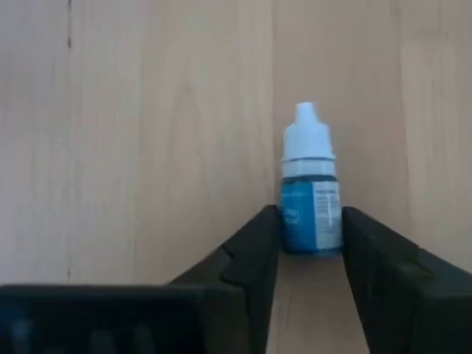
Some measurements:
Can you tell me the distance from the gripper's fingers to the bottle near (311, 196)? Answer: 2.4 centimetres
